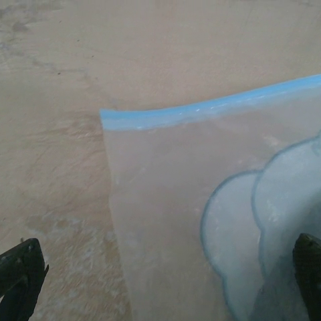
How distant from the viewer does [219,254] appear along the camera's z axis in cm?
15.8

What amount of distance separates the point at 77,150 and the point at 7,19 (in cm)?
19.5

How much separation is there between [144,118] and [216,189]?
83 millimetres

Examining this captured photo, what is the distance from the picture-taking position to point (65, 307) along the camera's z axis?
0.138 metres

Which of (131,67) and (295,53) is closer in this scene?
(131,67)

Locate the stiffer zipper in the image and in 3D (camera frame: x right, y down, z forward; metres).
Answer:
(220,107), at (0.052, -0.046, 0.226)

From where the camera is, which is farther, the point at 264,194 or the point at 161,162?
the point at 161,162

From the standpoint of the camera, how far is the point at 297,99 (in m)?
0.238

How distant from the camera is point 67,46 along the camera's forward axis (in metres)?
0.259

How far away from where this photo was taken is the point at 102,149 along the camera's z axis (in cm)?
19.4

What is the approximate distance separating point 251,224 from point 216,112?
0.328ft

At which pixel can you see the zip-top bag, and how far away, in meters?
[166,201], 0.175 meters

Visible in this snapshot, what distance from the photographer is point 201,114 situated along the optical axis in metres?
0.220

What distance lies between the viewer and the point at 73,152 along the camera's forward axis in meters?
0.191

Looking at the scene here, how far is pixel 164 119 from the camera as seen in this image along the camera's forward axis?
8.42 inches

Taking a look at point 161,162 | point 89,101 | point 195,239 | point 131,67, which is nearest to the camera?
point 195,239

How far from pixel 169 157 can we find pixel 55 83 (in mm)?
123

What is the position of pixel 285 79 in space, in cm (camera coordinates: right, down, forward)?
(12.4, -8.0, 25.4)

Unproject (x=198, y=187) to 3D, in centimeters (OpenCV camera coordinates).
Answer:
(2.6, 1.9, 18.2)
